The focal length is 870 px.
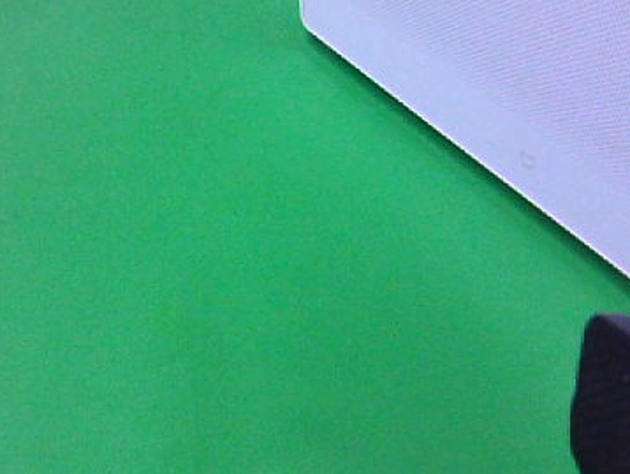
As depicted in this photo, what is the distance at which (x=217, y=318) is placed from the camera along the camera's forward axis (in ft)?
1.39

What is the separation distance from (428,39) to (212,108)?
0.14 meters

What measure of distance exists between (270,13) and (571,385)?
30.1 cm

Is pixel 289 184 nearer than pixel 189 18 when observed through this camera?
Yes

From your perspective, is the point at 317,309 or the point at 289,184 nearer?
the point at 317,309

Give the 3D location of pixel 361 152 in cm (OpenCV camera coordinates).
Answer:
(2.6, -4.7, 48.4)

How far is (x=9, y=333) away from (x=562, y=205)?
0.28 m

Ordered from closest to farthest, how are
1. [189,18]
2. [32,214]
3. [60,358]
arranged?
[60,358]
[32,214]
[189,18]

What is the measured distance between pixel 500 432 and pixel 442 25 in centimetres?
19.0

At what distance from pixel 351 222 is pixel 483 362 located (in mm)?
97

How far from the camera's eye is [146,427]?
391mm

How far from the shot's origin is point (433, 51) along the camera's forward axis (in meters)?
0.45

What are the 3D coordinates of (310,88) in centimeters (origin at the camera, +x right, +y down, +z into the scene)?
(-0.2, -8.9, 51.7)

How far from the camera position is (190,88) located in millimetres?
524

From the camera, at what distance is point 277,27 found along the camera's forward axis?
55.4cm

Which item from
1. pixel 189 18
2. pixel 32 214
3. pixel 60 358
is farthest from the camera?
pixel 189 18

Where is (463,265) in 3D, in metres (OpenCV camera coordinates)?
(0.072, 0.013, 0.436)

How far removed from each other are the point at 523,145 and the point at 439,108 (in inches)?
2.26

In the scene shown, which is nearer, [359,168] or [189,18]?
[359,168]

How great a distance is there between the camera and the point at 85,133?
19.90 inches

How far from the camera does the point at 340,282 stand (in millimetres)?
433

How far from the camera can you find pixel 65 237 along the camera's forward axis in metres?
0.46

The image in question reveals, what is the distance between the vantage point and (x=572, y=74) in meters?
0.38
